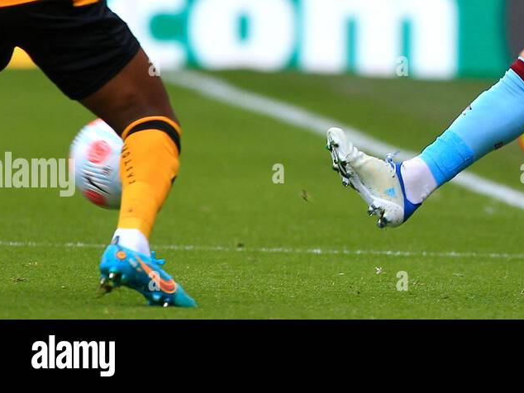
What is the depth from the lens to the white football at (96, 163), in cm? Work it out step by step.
Edges: (97, 118), (96, 205)
True span parallel to the image plane ≈ 27.6 cm
Span in the image = √((97 - 96)² + (205 - 118)²) = 87 px
Focal length ≈ 1800 px
Distance from the camera = focal length × true span / span in the image = 1800 × 27.6 / 87 = 571.0 cm
